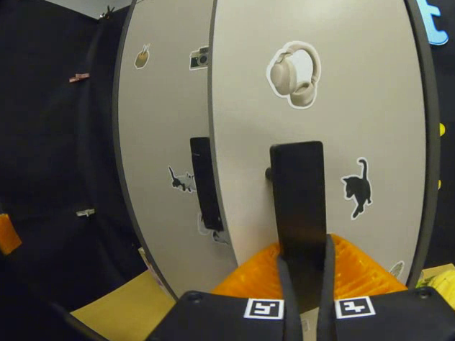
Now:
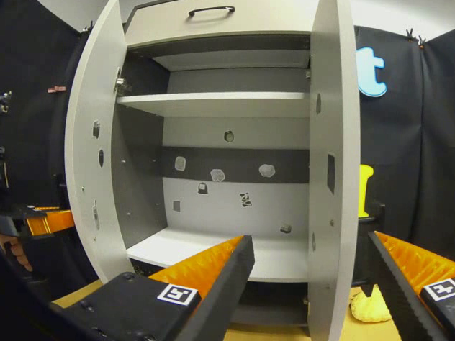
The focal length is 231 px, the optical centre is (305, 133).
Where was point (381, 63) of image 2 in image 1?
[437, 12]
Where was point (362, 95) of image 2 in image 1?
[428, 43]
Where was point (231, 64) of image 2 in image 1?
hidden
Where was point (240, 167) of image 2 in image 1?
hidden
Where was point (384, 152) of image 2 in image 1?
[453, 107]
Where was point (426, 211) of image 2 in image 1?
out of view
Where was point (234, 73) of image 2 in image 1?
hidden
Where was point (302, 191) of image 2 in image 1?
hidden
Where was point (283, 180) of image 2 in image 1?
hidden
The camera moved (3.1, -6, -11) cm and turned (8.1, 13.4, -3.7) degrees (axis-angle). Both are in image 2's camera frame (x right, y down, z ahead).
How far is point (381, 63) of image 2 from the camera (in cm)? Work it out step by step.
Same point in image 1: (437, 12)
Lens distortion: too large to triangulate
Depth ≈ 99.4 cm
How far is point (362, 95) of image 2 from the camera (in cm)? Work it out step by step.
Same point in image 1: (428, 43)
Lens distortion: too large to triangulate
Depth ≈ 94.7 cm
